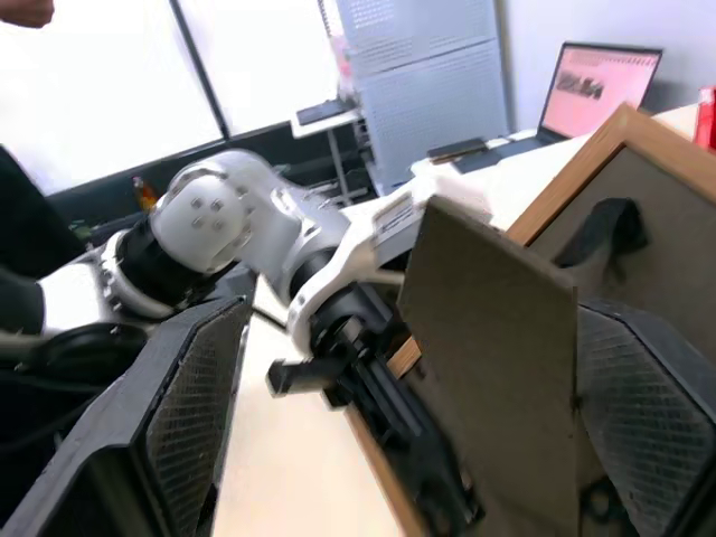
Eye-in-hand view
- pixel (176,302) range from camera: 28.1 cm
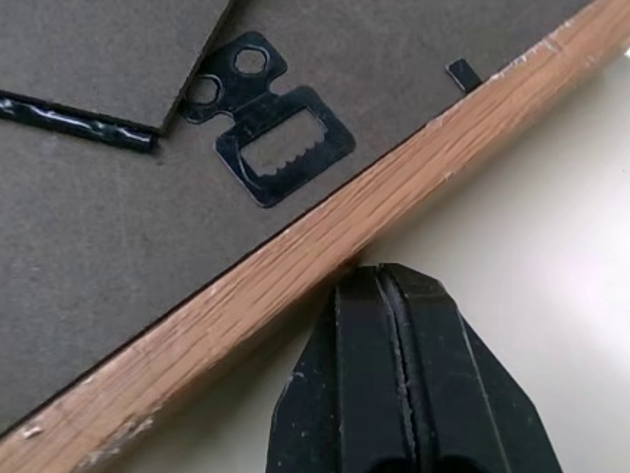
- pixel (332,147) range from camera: 9.4 cm
